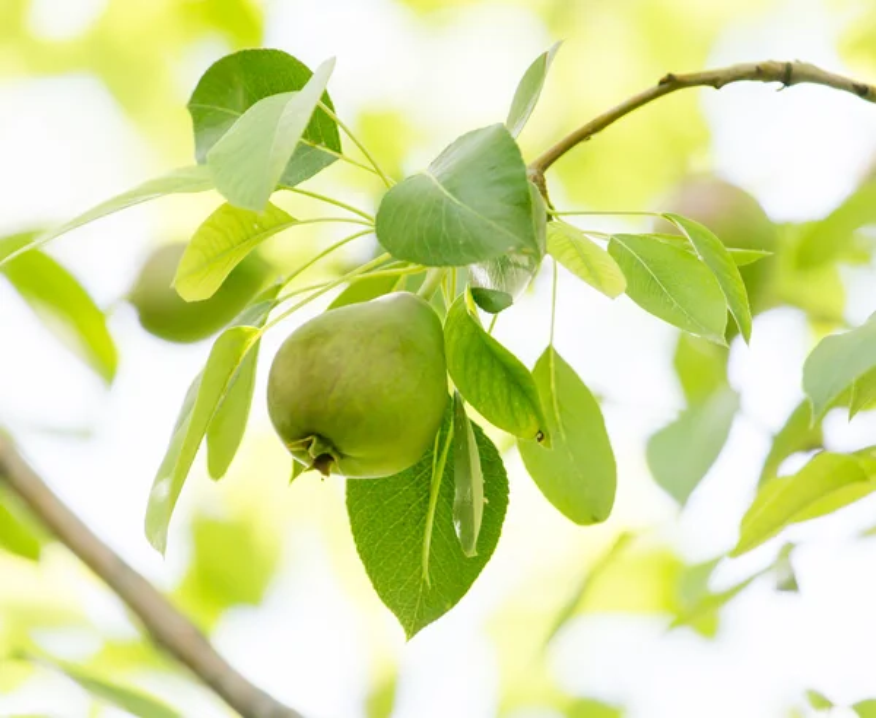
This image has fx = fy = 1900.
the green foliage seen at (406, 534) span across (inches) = 1.8
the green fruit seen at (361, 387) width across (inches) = 2.1
